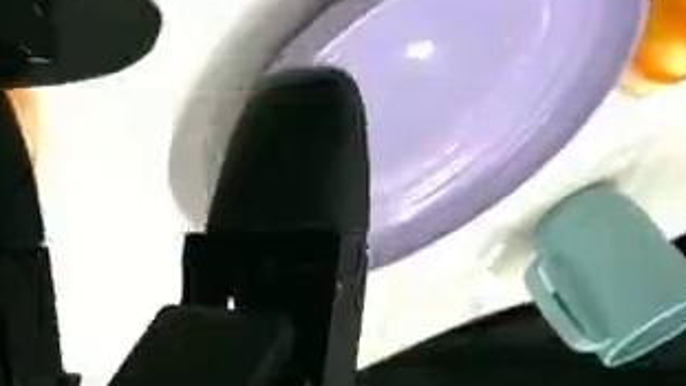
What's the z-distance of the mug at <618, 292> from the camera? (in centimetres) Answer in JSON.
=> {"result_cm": 50.2}
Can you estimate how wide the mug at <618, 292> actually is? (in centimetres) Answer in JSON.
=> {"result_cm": 11.1}
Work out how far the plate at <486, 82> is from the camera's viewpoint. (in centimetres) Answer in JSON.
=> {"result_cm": 37.0}
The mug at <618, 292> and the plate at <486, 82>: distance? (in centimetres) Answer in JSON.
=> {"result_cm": 19.5}
